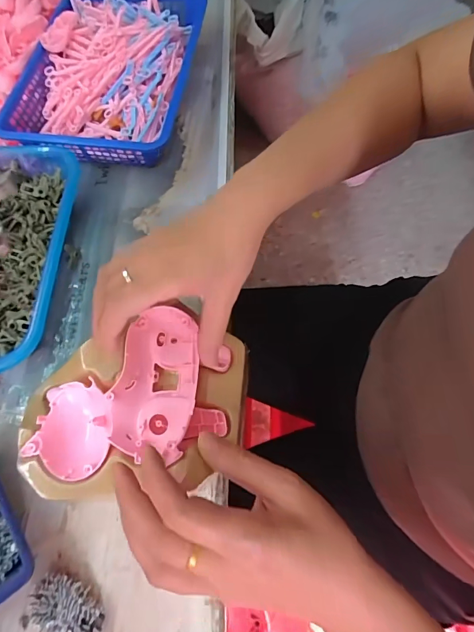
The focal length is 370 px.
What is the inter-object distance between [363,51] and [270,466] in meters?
1.38

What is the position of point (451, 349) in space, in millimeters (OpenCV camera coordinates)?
(141, 21, 292)

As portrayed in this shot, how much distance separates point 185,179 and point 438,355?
31.3 cm

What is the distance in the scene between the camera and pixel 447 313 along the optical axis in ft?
0.97

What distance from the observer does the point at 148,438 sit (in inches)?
11.85

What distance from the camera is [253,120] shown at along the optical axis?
1283mm

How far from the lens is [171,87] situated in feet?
1.47

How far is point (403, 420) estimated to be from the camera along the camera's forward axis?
14.22 inches

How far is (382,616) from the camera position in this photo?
22.8cm

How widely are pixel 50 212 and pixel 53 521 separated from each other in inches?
12.06

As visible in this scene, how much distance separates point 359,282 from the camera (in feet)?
3.94

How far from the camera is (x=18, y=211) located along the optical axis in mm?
372

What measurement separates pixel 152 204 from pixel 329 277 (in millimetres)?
856

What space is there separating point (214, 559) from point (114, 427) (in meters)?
0.13

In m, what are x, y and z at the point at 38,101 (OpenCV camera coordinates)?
(-0.262, -0.280, 0.423)

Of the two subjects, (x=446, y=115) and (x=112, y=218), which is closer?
(x=446, y=115)

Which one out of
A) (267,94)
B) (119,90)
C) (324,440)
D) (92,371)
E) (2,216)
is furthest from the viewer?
(267,94)

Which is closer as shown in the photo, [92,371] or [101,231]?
[92,371]

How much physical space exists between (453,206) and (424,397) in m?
1.19

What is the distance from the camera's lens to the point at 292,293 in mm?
587

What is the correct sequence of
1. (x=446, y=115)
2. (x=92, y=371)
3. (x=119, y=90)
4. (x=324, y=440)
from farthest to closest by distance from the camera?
(x=324, y=440), (x=119, y=90), (x=446, y=115), (x=92, y=371)

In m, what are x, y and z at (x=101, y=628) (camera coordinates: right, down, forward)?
(-0.105, 0.230, 0.277)
